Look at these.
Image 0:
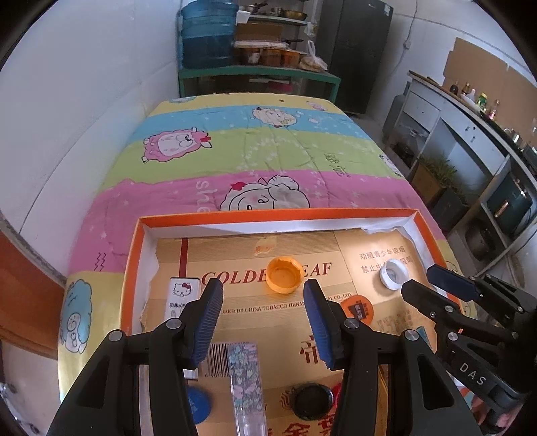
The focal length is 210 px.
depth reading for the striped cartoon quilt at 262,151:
29 cm
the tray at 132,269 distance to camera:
14 cm
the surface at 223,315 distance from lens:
15 cm
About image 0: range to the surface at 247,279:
17 cm
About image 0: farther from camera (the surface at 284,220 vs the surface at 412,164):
The surface at 412,164
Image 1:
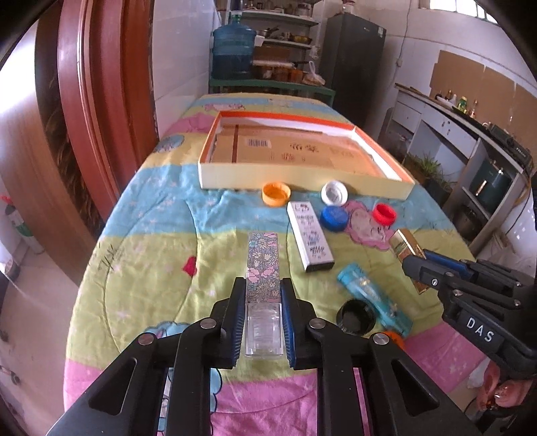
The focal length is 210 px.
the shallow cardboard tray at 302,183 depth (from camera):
24 cm
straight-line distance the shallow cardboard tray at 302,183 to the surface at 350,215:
7 cm
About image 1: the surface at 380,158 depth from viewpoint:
32 cm
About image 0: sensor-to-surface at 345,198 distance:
25 cm
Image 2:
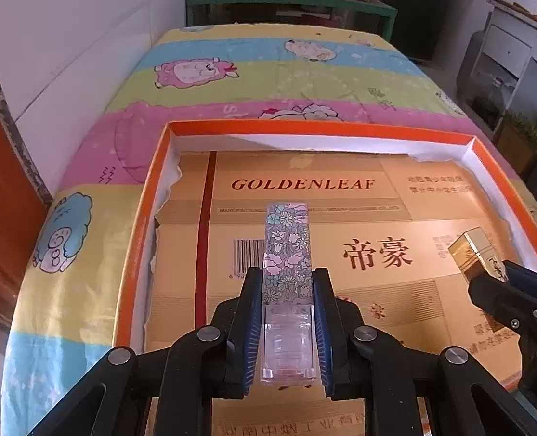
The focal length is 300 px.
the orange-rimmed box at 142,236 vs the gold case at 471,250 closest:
The gold case
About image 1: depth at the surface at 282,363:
12 cm
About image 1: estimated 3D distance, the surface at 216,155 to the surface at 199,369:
28 cm
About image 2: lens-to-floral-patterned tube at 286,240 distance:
12 cm
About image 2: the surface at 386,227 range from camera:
20 cm
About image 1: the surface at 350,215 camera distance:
22 cm
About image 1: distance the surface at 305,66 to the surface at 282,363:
263 cm
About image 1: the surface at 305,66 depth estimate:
179 cm
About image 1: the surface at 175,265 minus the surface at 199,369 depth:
11 cm
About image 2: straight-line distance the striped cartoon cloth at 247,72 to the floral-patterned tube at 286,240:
32 cm
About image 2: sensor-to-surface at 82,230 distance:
19 cm
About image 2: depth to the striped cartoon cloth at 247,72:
37 cm
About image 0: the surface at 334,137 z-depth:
35 cm
